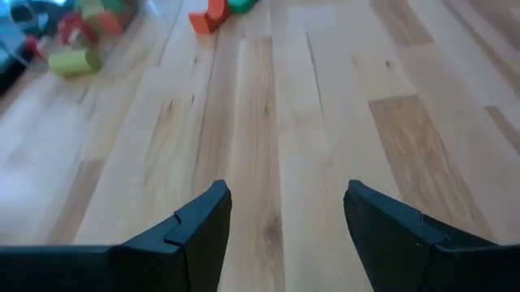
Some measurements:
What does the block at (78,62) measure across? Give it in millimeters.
Approximately 31 millimeters.
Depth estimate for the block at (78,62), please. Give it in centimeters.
Estimated at 36.2 centimeters.
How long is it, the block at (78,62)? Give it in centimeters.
It's about 6.7 centimeters long.
